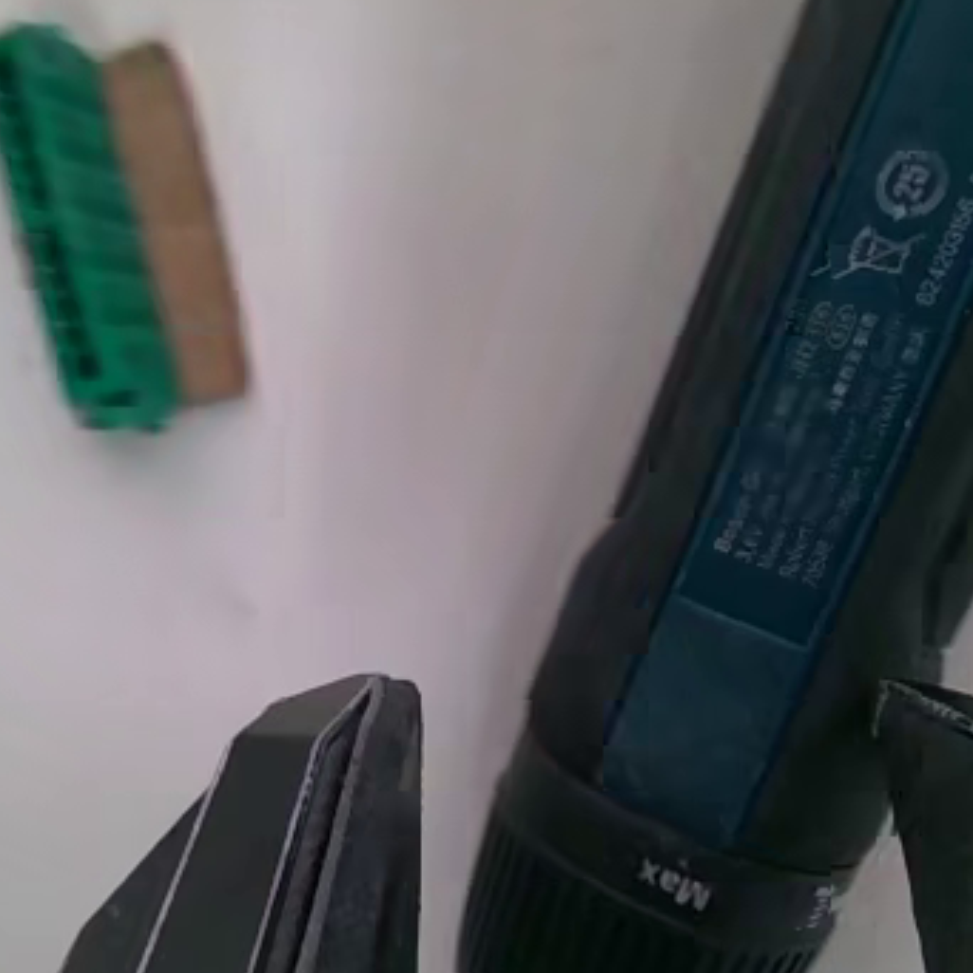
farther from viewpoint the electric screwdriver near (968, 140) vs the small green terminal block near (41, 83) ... small green terminal block
